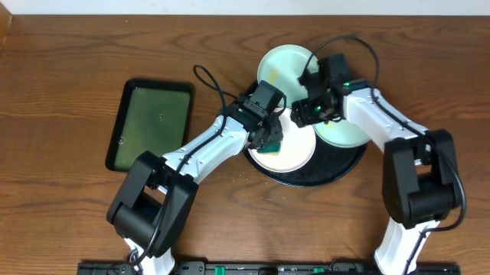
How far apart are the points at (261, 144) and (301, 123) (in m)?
0.127
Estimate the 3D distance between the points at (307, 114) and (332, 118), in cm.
6.9
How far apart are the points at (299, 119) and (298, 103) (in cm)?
3.9
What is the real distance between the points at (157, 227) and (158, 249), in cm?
3.0
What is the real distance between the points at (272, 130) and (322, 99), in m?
0.136
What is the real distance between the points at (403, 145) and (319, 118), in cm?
35.8
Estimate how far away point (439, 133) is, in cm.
49.9
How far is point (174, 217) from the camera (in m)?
0.452
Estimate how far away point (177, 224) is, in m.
0.469
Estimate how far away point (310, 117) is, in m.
0.839
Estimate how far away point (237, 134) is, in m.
0.587
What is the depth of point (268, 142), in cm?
79.6
